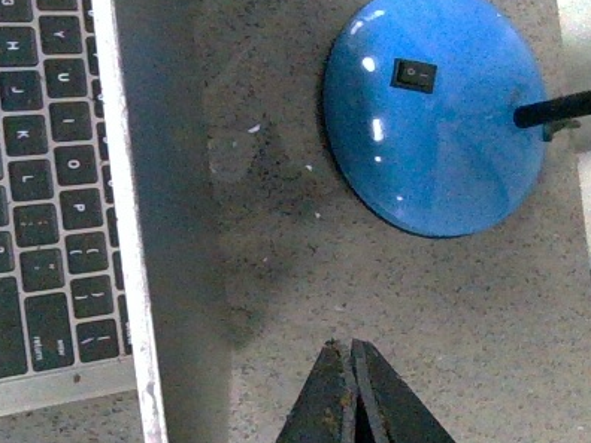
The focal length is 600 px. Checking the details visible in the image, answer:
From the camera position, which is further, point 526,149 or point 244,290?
point 526,149

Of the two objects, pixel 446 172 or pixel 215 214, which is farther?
pixel 446 172

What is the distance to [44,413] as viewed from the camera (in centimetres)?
25.3

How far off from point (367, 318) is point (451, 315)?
0.174 feet

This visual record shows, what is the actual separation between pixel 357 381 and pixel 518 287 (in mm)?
291

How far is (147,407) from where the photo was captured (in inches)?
3.59

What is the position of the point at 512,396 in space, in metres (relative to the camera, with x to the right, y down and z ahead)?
(0.126, 0.102, 0.345)

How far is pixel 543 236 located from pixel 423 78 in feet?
0.448

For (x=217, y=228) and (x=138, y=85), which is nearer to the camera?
(x=138, y=85)

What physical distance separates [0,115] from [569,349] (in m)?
0.337

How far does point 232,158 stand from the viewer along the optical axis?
0.291 meters

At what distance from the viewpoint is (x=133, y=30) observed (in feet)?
0.351

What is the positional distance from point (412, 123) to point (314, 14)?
0.256 ft

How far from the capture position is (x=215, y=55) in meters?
0.291

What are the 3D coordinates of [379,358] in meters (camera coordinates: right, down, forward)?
(0.013, 0.021, 0.092)

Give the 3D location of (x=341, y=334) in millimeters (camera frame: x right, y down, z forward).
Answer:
(23, 59, 307)

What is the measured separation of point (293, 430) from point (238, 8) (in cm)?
26.1

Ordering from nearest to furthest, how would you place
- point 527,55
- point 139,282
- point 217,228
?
1. point 139,282
2. point 217,228
3. point 527,55

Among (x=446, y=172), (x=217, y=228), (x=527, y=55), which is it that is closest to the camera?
(x=217, y=228)

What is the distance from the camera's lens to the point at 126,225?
3.59 inches

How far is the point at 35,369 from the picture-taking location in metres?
0.246

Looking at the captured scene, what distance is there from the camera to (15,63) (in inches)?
9.81

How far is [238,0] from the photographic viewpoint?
297 mm
